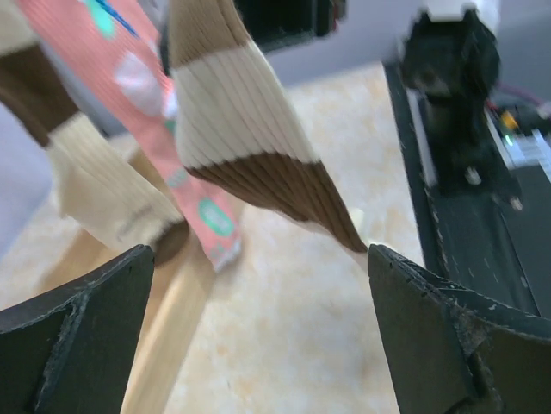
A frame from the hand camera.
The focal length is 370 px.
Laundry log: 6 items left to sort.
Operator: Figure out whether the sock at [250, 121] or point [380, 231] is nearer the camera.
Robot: The sock at [250, 121] is closer.
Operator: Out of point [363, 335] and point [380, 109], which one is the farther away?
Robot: Point [380, 109] is further away.
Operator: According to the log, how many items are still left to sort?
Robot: 6 items
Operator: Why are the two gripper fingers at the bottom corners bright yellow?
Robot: The gripper fingers are not yellow; they are dark grey or black.
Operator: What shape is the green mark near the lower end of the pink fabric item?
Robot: The green mark is oval.
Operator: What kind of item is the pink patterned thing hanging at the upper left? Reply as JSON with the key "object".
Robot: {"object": "sock"}
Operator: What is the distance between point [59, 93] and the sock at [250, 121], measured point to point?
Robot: approx 24.3 cm
